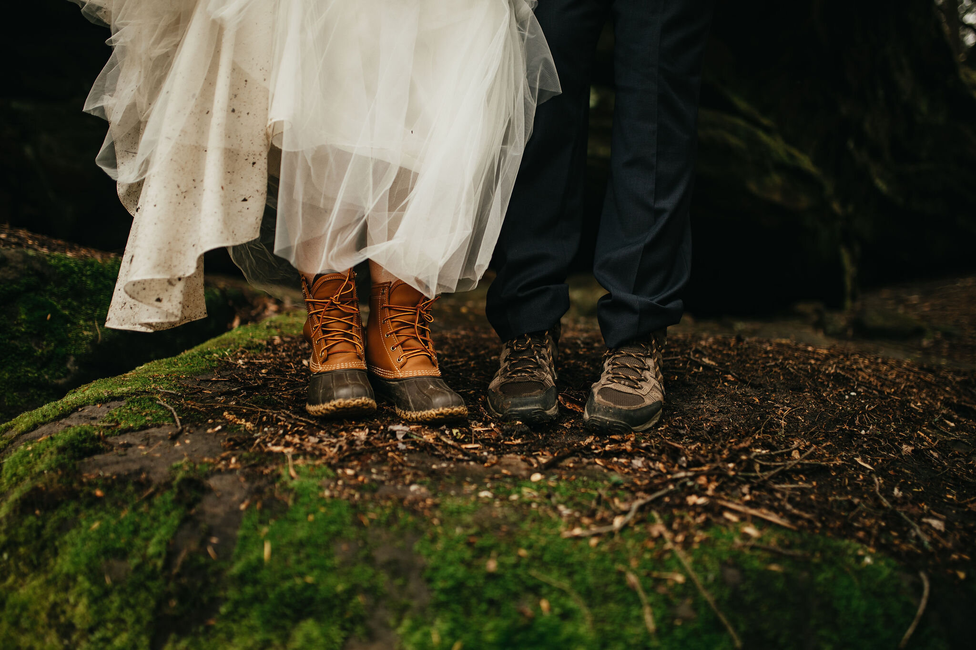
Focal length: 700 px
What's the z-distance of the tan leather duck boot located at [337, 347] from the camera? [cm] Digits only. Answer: 105.2
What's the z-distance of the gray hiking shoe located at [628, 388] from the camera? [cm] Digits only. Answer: 104.8
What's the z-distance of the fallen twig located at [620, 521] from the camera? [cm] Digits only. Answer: 79.9
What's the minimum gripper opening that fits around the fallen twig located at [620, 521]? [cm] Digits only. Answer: 0.8
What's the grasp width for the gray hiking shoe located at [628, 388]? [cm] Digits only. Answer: 10.3
